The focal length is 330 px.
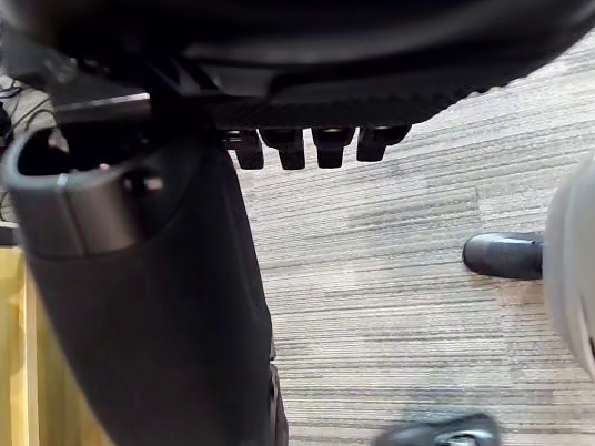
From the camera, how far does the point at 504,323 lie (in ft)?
1.67

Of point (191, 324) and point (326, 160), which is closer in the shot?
point (191, 324)

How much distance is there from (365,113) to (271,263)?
585 mm

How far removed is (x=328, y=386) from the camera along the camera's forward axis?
588mm

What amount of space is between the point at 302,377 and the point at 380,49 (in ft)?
2.07

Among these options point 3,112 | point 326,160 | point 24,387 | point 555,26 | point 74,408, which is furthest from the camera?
point 3,112

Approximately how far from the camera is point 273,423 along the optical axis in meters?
0.09

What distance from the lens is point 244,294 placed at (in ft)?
0.22

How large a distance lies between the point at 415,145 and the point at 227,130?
556mm

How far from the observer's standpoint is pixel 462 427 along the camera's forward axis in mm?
502

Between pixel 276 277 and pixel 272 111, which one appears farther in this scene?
pixel 276 277

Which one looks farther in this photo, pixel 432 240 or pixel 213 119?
pixel 432 240

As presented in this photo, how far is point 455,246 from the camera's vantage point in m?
0.54

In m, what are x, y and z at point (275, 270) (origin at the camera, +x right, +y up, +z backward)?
(-0.040, -0.090, -0.635)

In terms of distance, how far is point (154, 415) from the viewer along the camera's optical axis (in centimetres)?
6.1

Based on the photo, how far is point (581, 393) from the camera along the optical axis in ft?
1.56

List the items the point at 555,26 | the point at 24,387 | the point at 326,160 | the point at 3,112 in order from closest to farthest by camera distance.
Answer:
the point at 555,26
the point at 326,160
the point at 24,387
the point at 3,112

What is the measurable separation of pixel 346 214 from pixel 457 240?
0.18 metres

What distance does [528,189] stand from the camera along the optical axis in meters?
0.51

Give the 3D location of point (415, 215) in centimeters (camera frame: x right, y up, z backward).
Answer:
(20.0, 1.2, -56.1)

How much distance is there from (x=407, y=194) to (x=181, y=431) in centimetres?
55.4

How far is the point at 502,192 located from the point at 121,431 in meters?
0.59

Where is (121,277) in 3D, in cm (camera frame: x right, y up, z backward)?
(-2.6, -0.8, -5.0)
